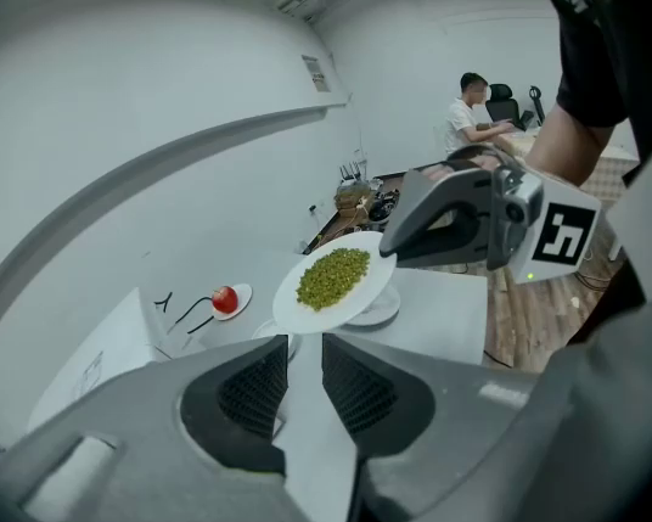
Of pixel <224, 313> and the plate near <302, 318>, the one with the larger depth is pixel <224, 313>.
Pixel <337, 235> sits 219.1 centimeters from the camera.
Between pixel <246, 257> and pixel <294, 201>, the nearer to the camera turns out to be pixel <246, 257>.
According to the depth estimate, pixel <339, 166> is 246.9 centimeters from the camera.
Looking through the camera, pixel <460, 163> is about 13.8 centimeters away.
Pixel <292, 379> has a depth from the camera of 32.0 centimeters.
